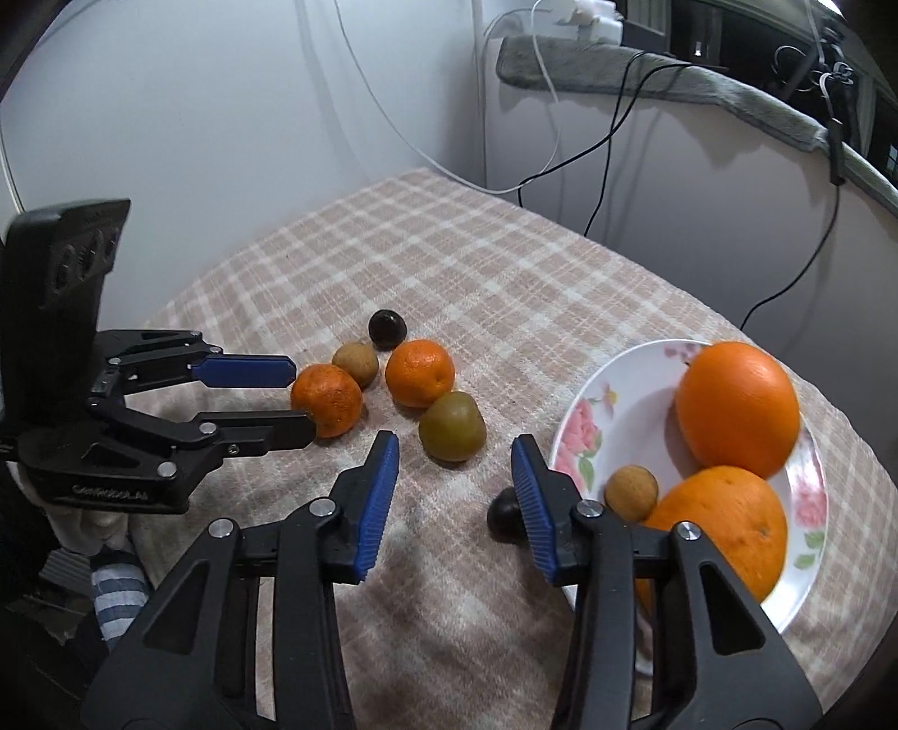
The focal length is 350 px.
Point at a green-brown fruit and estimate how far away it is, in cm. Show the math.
Location: (450, 429)
Edges: (438, 398), (464, 460)
Apparent size = sqrt((464 - 438)^2 + (460 - 398)^2) = 67 px
Real size ≈ 3.2 cm
Depth = focal length * real size / apparent size = 350 * 3.2 / 67 = 16.7 cm
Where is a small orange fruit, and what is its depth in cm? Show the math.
Location: (419, 371)
Edges: (384, 373), (454, 373)
Apparent size = 454 - 384 = 70 px
Real size ≈ 3.7 cm
Depth = focal length * real size / apparent size = 350 * 3.7 / 70 = 18.5 cm
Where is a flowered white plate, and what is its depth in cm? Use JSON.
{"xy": [618, 421], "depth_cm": 15.8}
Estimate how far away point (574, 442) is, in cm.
14.4
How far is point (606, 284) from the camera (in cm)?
25.1
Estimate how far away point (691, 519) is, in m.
0.09
